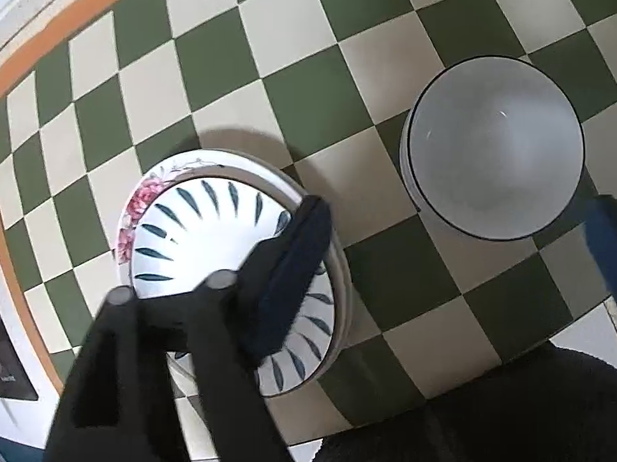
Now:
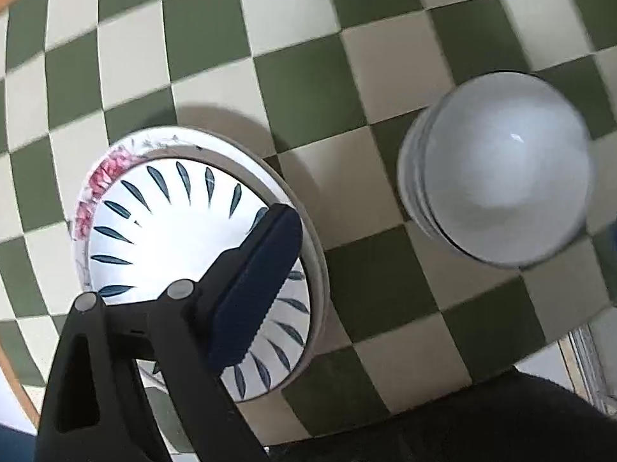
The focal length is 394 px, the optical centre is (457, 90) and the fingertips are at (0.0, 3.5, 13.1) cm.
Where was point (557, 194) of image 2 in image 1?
[551, 169]
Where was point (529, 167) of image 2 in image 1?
[518, 146]
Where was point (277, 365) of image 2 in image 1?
[310, 357]
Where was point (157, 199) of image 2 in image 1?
[189, 216]
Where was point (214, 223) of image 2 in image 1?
[242, 230]
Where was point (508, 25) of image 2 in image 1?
[499, 12]
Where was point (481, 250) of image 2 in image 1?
[485, 230]
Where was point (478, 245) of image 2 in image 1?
[481, 226]
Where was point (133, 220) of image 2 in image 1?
[170, 238]
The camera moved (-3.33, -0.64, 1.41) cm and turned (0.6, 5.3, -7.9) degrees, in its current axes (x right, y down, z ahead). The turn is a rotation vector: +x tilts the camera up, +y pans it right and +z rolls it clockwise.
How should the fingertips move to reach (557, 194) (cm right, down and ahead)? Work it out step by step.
Same point in image 1: (551, 169)
Lens distortion: small
With the camera's turn undone = (551, 169) rotated by (-0.6, -5.3, 7.9) degrees = (502, 182)
Parallax in x = 502 - 557 = -55 px
Pixels from centre = 502 - 457 = 45 px
Depth = (focal length × move right - pixels from centre × move ahead) / parallax = (394 × (-3.33) - 45 × 1.41) / (-55) = (-1312.02 - 63.45) / (-55) = -1375.47 / (-55) = 25.0 cm
Right of the camera ≈ 6.7 cm
Down from the camera ≈ 6.9 cm
From the fingertips = (right, down, depth) - fingertips = (6.7, 6.9, 25.0) - (0.0, 3.5, 13.1) = (6.7, 3.4, 11.9) cm
Would closing now pinch that exact spot? no
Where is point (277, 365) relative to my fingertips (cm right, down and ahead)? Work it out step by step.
Same point in image 1: (310, 357)
Lens distortion: noticeable, but triangulation still works here
With the camera's turn undone = (310, 357) rotated by (-0.6, -5.3, 7.9) degrees = (228, 349)
Parallax in x = 228 - 277 = -49 px
Pixels from centre = 228 - 457 = -229 px
Depth = (focal length × move right - pixels from centre × move ahead) / parallax = (394 × (-3.33) - (-229) × 1.41) / (-49) = (-1312.02 - (-322.89)) / (-49) = -989.13 / (-49) = 20.2 cm
Right of the camera ≈ -12.6 cm
Down from the camera ≈ 19.1 cm
From the fingertips = (right, down, depth) - fingertips = (-12.6, 19.1, 20.2) - (0.0, 3.5, 13.1) = (-12.6, 15.6, 7.1) cm
Would closing now pinch that exact spot? no
